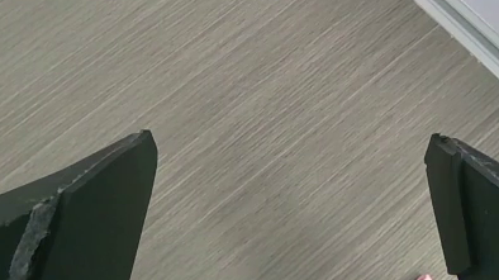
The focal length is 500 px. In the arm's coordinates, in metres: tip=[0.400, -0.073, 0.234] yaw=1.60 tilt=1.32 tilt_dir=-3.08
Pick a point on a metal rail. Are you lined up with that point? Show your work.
Metal rail: at (476, 42)
Going straight down, the gripper lands at: (332, 249)
Gap right in the picture ~ 0.121 m
Gap up in the picture ~ 0.162 m
Picture right, in the arm's axes = (cos(yaw), sin(yaw)) = (cos(1.60), sin(1.60)) = (-0.029, 1.000)
Picture up, in the arm's axes = (-sin(yaw), cos(yaw)) = (-1.000, -0.029)
Move = gap right * picture right + gap up * picture up = 0.121 * (-0.029, 1.000) + 0.162 * (-1.000, -0.029) = (-0.166, 0.116) m
New position = tip + move = (0.400, -0.073) + (-0.166, 0.116) = (0.234, 0.043) m
Length of the move = sqrt((-0.166)**2 + 0.116**2) = 0.203 m
Lined up (within 0.02 m)? 0.203 >= 0.02, so no
